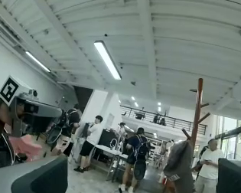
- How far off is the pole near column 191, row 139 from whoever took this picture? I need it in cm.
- 53.1 cm
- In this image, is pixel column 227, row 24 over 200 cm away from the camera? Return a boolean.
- False
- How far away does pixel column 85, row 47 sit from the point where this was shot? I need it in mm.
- 2790 mm
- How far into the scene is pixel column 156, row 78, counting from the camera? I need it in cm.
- 285.4 cm
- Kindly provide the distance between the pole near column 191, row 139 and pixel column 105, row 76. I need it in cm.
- 354.7 cm
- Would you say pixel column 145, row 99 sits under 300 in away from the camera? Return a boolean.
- True
